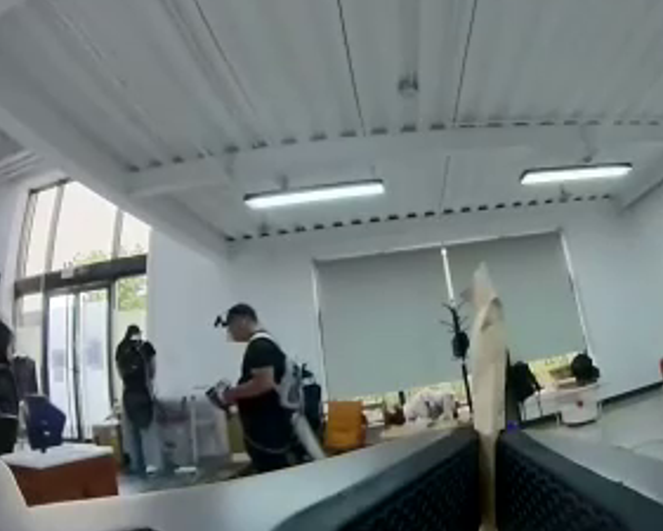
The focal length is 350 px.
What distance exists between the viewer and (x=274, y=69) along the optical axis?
2.239 metres

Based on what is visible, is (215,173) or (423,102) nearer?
(423,102)

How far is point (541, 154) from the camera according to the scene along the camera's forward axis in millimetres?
3100

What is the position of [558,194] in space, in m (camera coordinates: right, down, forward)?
(2.924, -0.976, 4.010)

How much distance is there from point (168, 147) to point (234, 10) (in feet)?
4.889

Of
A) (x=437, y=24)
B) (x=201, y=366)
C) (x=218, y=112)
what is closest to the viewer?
(x=437, y=24)

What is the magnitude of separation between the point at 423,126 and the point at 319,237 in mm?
2541

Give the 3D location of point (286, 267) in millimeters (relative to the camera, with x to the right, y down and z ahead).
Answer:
(-597, 32, 5050)

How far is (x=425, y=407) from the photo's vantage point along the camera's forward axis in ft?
13.599

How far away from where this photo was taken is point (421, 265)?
4700mm

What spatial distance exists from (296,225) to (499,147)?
2.865 metres

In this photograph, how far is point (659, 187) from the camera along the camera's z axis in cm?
306.5

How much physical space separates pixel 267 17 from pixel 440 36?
991 mm

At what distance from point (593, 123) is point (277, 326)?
4393 mm

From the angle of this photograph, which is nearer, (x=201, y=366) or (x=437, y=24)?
(x=437, y=24)

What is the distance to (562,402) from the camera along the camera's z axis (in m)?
3.390

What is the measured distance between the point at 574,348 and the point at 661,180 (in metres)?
2.572

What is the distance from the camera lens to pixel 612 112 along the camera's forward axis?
226.8 centimetres

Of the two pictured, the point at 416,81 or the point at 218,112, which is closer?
the point at 416,81

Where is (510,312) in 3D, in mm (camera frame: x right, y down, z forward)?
(2300, 656, 4270)

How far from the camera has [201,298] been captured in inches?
202.13

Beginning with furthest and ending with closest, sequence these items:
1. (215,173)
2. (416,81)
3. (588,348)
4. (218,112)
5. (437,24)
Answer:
(588,348)
(215,173)
(218,112)
(416,81)
(437,24)

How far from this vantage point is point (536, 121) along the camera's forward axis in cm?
255.6
